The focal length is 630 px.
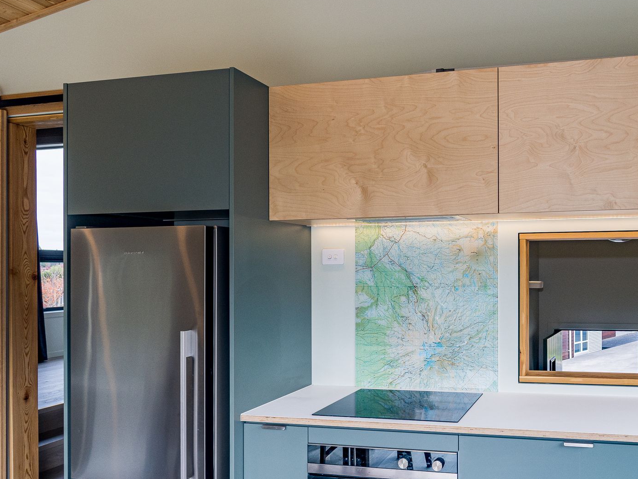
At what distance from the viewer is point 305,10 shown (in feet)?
10.3

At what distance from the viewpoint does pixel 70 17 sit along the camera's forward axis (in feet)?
12.1

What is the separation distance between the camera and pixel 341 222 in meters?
2.84

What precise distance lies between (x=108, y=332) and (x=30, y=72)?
189cm

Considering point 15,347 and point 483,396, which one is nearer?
point 483,396

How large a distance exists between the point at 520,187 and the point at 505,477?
1044mm

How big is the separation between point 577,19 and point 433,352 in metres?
1.58

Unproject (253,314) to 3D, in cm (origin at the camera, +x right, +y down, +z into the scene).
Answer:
(-24, 30, 253)

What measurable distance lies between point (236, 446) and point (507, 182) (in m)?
1.43

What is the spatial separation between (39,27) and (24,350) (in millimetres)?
1754

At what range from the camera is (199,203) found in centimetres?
249

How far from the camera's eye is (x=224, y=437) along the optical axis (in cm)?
244

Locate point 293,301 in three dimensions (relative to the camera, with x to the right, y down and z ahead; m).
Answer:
(-0.10, 0.28, 2.85)

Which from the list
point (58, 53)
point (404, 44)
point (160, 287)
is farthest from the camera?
point (58, 53)

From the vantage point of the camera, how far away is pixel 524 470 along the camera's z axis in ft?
6.58

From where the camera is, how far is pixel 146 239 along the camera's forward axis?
2.50 meters

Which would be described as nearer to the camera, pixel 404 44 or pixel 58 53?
pixel 404 44

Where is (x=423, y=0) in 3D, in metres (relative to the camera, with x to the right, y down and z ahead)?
(0.49, -1.09, 2.89)

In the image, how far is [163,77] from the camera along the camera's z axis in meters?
2.59

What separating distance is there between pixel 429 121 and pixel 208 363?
48.7 inches

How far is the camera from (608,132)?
2.14 m

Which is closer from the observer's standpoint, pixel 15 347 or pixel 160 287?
pixel 160 287

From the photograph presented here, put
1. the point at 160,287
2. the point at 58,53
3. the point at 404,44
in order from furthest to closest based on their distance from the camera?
the point at 58,53 > the point at 404,44 > the point at 160,287
